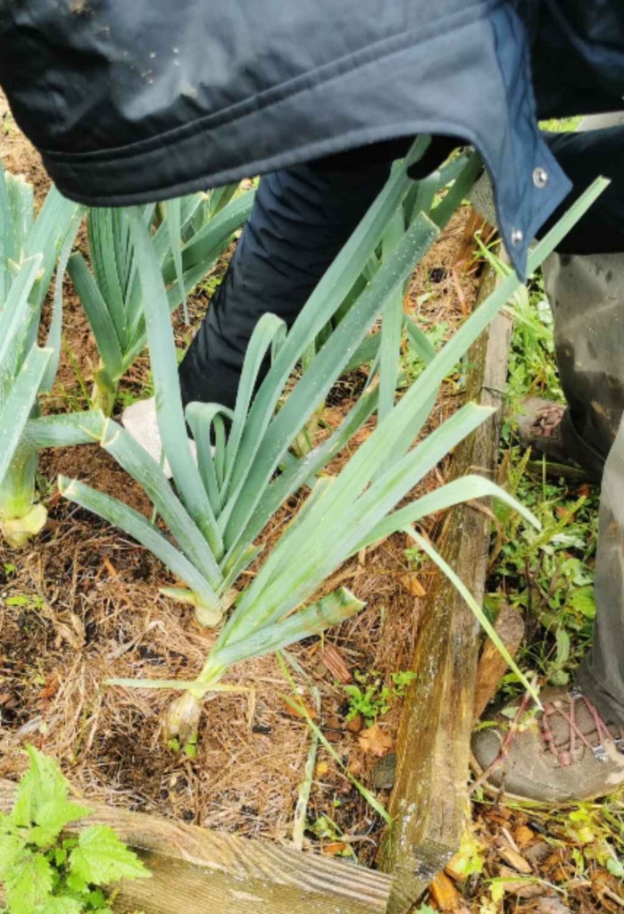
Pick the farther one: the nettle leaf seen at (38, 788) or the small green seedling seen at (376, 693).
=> The small green seedling.
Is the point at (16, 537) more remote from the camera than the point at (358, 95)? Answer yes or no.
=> Yes.
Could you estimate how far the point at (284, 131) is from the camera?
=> About 85.8 cm.
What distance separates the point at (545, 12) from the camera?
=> About 95.6 cm.
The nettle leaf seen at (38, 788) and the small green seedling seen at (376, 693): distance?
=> About 39.2 cm.
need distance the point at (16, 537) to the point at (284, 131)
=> About 58.5 cm.
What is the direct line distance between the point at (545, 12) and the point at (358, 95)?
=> About 21.8 cm.
